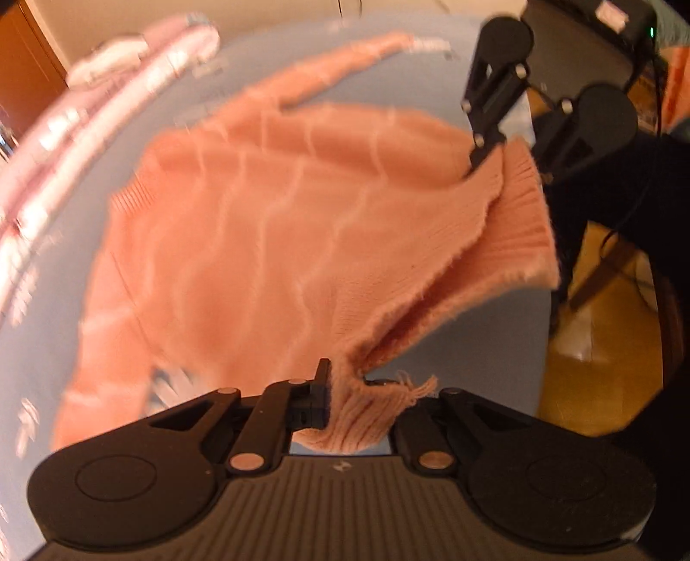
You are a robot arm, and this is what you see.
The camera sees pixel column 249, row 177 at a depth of 14.8 inches.
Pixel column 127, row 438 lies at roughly 2.5 inches from the camera.
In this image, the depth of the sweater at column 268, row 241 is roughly 12.8 inches.
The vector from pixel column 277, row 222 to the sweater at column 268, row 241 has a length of 1.0 inches.
